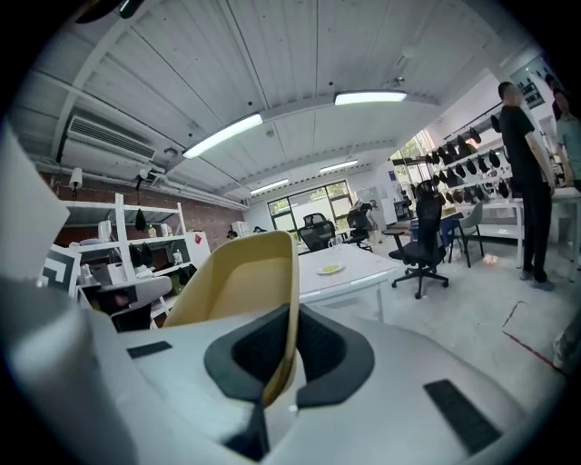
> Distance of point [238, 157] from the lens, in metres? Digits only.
2.70
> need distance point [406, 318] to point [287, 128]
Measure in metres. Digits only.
3.41
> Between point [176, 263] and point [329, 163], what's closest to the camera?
point [176, 263]
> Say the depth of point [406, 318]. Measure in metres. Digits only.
1.08
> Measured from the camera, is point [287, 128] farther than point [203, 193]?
No.
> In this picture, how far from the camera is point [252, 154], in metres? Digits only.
2.78
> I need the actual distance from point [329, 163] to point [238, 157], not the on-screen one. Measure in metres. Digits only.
2.94
